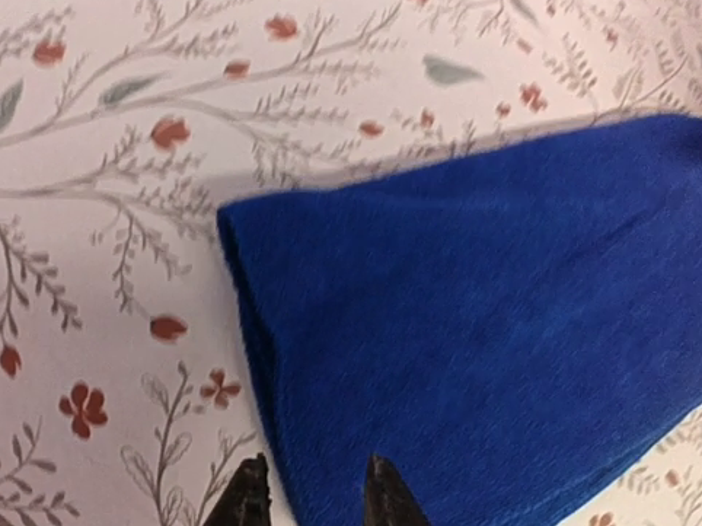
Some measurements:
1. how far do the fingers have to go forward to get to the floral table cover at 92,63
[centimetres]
The floral table cover at 92,63: 13.9 centimetres.
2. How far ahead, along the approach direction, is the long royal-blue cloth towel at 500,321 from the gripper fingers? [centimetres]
About 7.6 centimetres along the axis.
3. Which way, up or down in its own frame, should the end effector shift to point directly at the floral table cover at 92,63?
In the end effector's frame, pointing straight at the floral table cover at 92,63 requires the gripper to move up.
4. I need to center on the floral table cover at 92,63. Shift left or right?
Left for the floral table cover at 92,63.
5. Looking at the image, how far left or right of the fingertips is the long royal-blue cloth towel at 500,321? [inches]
Roughly 2.6 inches to the right for the long royal-blue cloth towel at 500,321.
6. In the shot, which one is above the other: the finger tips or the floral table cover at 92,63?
The floral table cover at 92,63 appears above the finger tips in the shot.
